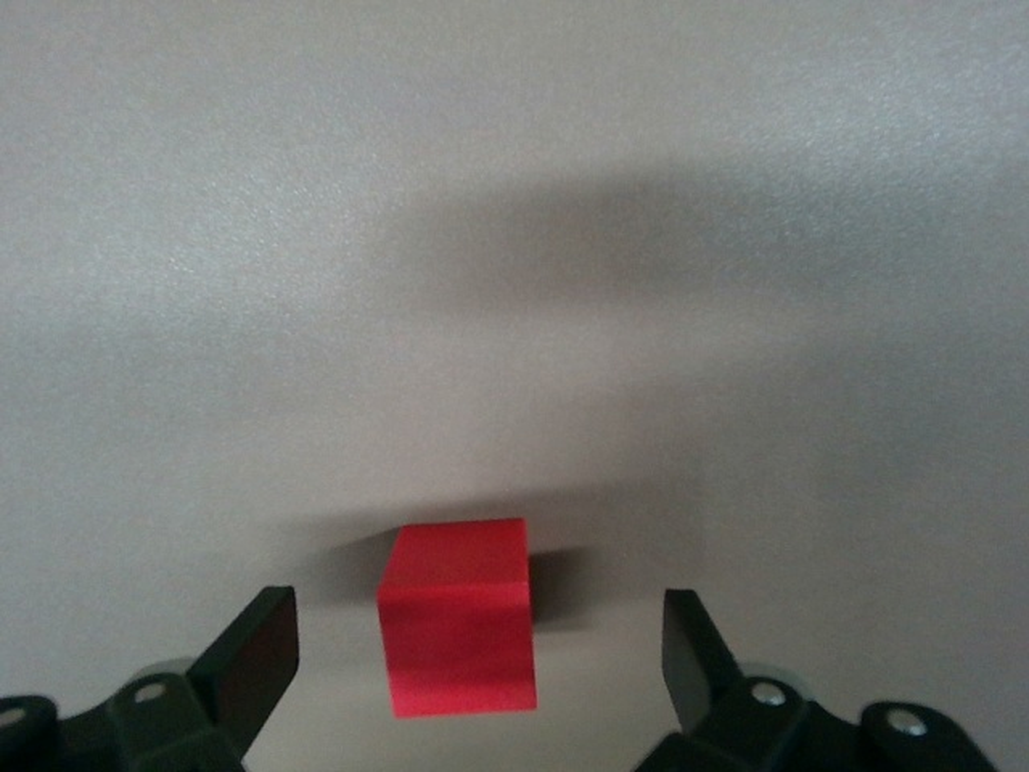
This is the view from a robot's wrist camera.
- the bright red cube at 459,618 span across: 3.3cm
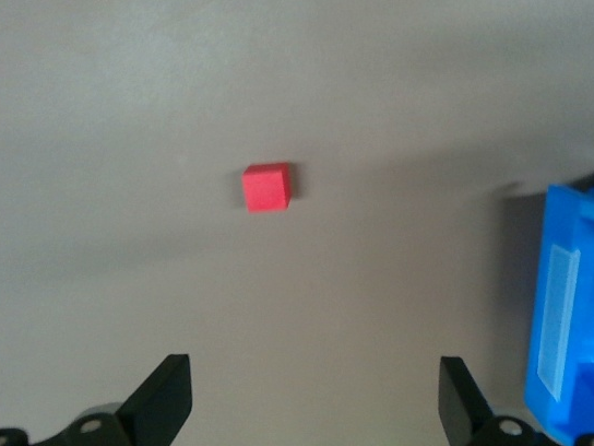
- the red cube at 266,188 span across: 4.2cm
